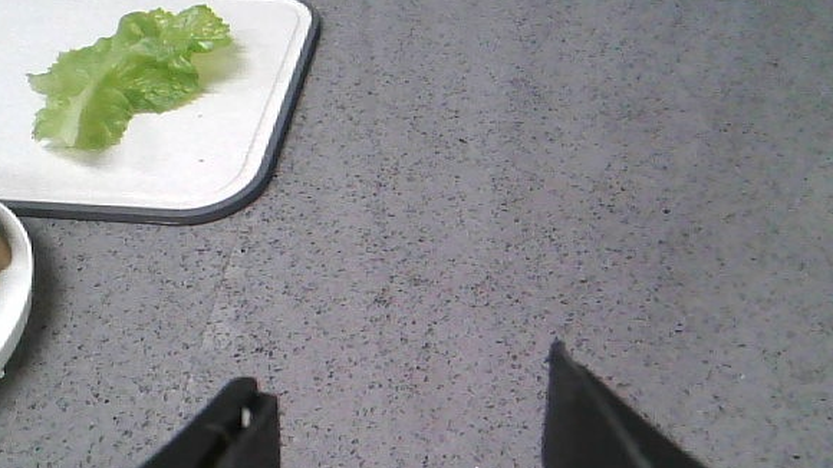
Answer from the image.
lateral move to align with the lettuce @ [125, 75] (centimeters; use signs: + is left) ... +17.9
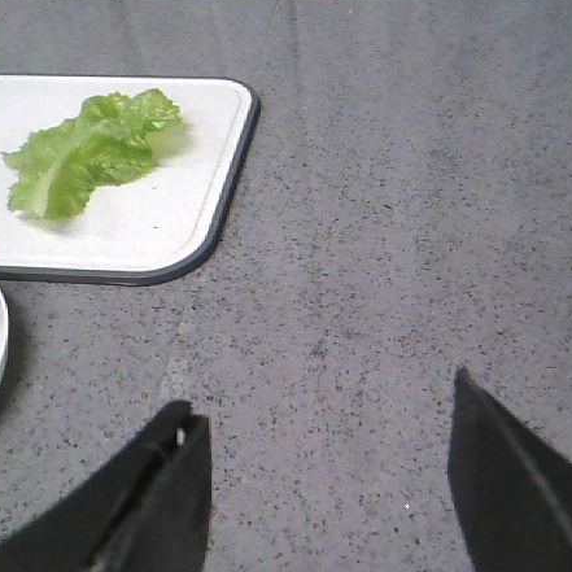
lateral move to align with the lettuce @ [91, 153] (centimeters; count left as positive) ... +16.9
